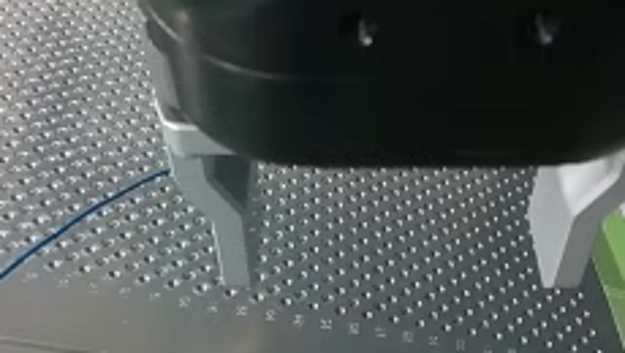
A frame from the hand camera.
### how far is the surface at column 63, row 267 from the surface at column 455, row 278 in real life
11.5 inches.

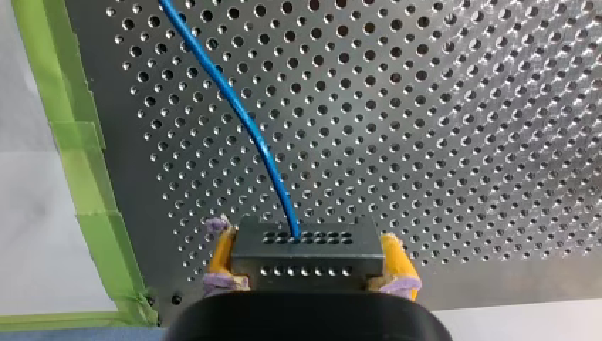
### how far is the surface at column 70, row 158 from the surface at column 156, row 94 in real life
4.1 inches.

